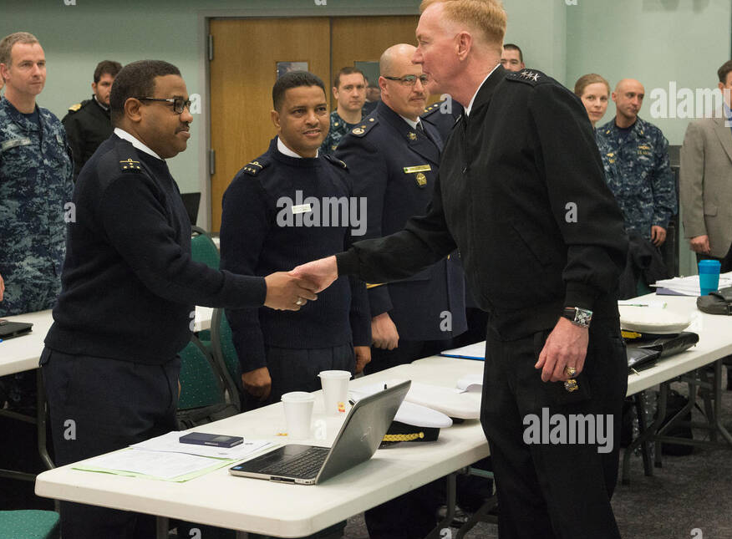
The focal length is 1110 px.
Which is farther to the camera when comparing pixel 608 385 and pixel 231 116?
pixel 231 116

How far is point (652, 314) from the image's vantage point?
3.57 metres

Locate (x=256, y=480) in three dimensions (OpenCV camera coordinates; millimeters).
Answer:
(-220, 423, 2211)

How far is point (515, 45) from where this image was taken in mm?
7090

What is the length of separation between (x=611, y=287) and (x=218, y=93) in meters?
6.19

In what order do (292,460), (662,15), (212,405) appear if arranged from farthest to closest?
1. (662,15)
2. (212,405)
3. (292,460)

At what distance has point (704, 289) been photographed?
15.3 ft

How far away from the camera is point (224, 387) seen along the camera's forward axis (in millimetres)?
3697

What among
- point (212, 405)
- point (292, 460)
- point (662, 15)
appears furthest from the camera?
point (662, 15)

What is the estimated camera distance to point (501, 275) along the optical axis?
2.41 metres

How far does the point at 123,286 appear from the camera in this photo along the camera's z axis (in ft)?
8.36

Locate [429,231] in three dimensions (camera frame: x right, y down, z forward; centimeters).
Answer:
(17, -10, 290)

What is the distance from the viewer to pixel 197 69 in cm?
806

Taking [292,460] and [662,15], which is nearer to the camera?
[292,460]

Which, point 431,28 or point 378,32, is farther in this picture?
point 378,32

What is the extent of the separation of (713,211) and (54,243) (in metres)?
3.84

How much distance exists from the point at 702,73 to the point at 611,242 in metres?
5.42

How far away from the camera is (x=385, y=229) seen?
12.4ft

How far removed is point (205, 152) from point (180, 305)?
565cm

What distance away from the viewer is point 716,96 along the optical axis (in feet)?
23.7

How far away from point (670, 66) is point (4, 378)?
5.07 meters

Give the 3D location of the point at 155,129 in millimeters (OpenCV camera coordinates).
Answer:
(-501, -332, 2606)

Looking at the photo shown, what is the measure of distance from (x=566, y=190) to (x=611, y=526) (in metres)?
0.73
